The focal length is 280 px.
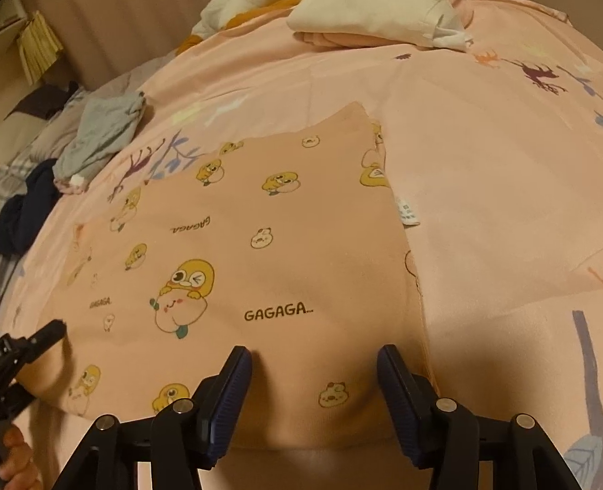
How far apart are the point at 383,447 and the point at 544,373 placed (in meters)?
0.08

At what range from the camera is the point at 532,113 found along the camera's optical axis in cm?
17.4

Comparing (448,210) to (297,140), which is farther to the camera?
(297,140)

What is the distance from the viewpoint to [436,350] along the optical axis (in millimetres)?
101

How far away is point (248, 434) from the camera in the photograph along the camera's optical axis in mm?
100

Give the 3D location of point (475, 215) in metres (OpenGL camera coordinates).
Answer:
(0.097, 0.019, -0.134)

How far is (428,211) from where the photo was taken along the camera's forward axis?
0.479 ft

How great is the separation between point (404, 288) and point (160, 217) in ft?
0.62

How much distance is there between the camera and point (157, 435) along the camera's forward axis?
2.13 inches

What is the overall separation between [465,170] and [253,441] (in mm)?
196

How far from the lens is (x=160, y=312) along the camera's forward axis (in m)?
0.15

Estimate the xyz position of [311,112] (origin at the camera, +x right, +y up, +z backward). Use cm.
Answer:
(0.8, 13.7, -26.5)

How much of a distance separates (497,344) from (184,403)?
12.3 cm

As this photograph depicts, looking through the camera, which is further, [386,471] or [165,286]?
[165,286]

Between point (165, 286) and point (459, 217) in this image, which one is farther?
point (165, 286)

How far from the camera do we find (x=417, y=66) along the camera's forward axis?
0.27 meters

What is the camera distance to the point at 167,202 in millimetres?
213

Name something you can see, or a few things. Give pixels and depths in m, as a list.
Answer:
- care label [407, 213]: 0.150 m
- pink bedspread [524, 185]: 0.135 m
